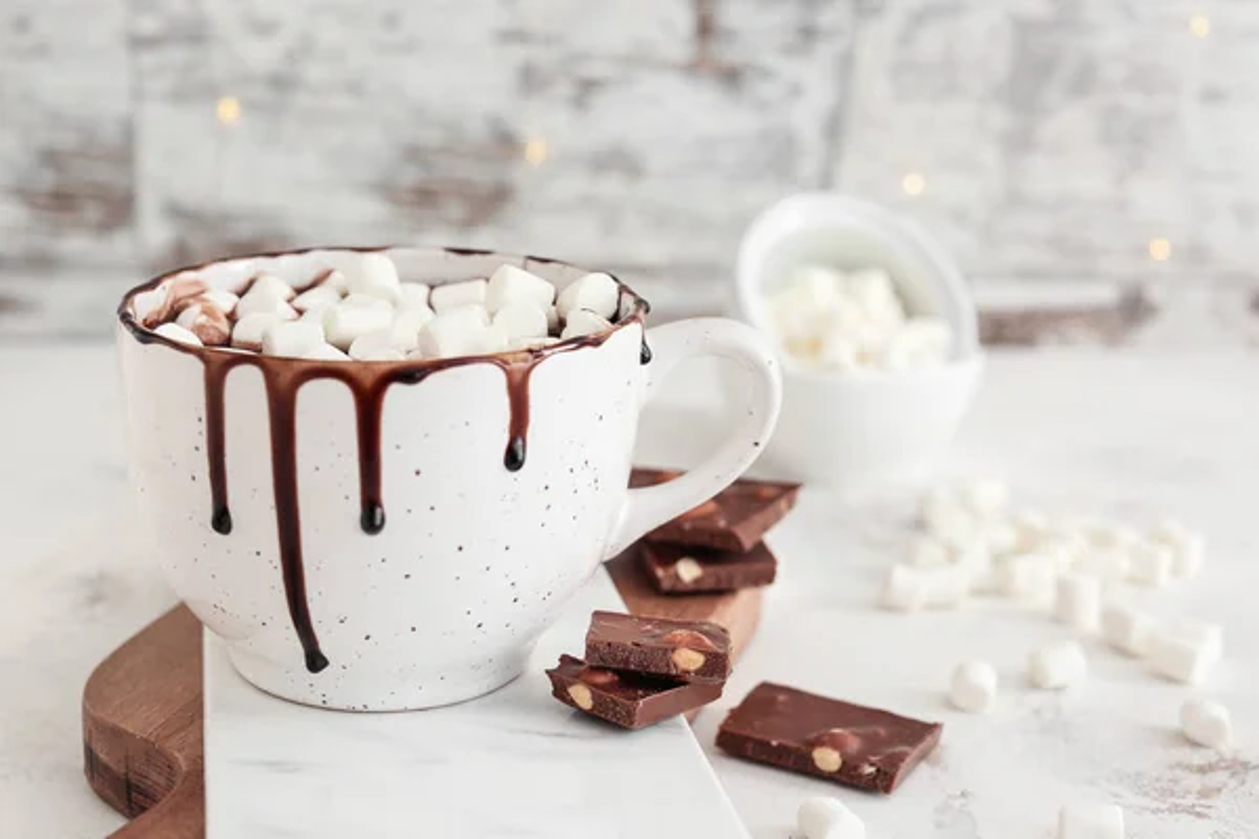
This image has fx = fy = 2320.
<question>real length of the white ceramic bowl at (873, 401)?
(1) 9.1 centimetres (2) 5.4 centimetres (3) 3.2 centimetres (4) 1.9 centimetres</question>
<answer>(1) 9.1 centimetres</answer>
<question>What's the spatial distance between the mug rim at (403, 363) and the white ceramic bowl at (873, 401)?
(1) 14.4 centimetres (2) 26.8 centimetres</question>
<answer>(2) 26.8 centimetres</answer>
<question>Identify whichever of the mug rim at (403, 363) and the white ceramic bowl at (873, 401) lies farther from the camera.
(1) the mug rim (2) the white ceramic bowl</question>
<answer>(2) the white ceramic bowl</answer>
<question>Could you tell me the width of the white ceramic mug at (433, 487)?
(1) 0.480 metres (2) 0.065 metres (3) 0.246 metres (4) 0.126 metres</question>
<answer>(4) 0.126 metres</answer>
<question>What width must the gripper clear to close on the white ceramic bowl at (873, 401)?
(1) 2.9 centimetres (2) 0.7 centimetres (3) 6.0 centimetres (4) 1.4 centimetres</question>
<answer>(3) 6.0 centimetres</answer>
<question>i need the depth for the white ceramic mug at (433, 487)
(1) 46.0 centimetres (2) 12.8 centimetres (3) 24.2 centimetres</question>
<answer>(1) 46.0 centimetres</answer>
